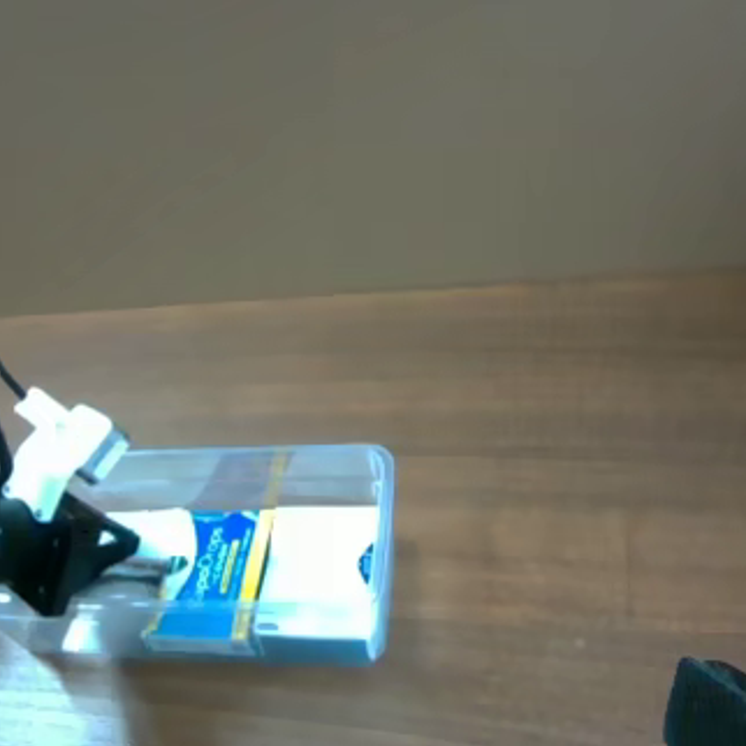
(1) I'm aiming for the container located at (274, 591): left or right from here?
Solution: left
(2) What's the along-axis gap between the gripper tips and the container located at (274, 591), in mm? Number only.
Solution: 356
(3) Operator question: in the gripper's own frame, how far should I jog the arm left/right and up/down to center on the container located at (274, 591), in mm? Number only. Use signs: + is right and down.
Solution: -39, 261
